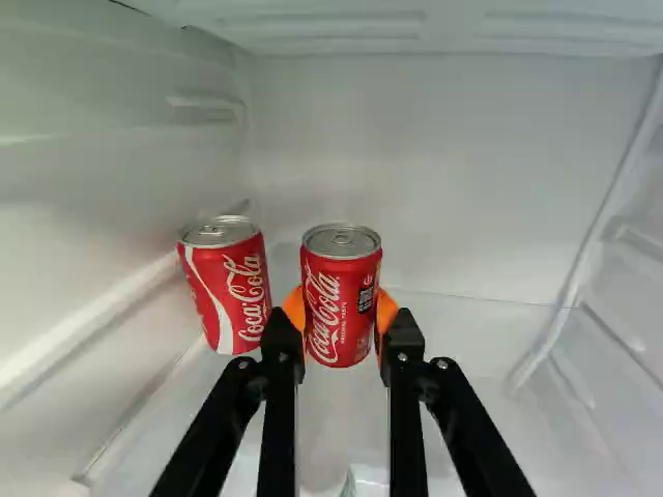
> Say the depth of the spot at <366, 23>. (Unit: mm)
140 mm
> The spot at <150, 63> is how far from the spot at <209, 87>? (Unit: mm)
55 mm
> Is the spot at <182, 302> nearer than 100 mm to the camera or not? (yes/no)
no
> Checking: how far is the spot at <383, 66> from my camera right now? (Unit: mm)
211 mm
